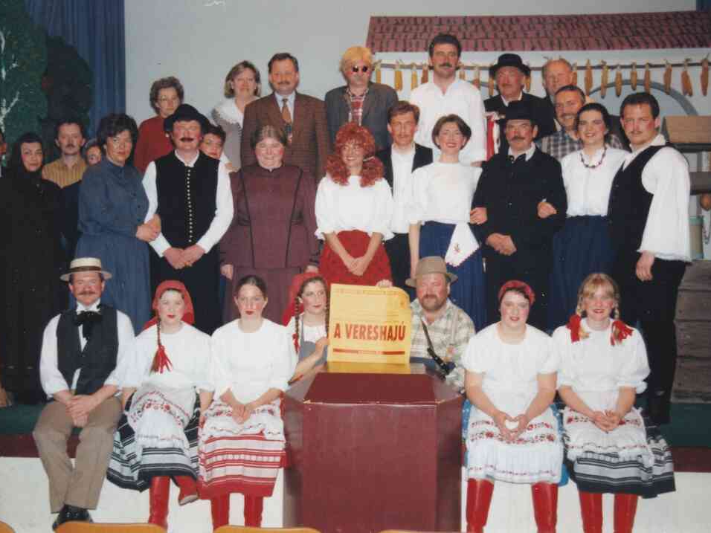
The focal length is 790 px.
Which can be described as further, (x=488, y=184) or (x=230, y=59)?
(x=230, y=59)

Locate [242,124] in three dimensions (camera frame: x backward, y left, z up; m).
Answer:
(-4.98, 0.72, 0.90)

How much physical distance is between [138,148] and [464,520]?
3.04 metres

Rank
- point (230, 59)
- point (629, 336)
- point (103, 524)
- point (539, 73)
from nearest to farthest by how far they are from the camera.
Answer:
point (103, 524) → point (629, 336) → point (230, 59) → point (539, 73)

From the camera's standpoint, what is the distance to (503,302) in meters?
3.70

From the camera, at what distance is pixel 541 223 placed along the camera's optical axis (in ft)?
14.2

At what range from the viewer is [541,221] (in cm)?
434

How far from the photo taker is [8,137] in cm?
546

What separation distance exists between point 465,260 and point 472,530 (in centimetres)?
151

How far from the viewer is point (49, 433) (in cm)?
367

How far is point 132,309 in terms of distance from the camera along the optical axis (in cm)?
443

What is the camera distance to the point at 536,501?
3.50 m

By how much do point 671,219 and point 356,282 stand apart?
170cm

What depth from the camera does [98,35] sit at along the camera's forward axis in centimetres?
549

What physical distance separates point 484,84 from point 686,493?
4758 mm

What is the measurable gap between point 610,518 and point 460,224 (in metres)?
1.71

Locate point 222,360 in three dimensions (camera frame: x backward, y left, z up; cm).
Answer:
(-380, 64, -45)

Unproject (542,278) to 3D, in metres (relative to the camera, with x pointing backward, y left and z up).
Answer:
(-4.35, -1.04, -0.07)

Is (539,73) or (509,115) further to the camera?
(539,73)

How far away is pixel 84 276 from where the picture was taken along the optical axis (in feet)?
13.0

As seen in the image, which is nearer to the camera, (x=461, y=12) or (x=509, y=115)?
(x=509, y=115)

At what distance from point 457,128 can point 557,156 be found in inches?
26.9

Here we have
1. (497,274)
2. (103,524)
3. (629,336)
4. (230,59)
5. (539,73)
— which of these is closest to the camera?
(103,524)
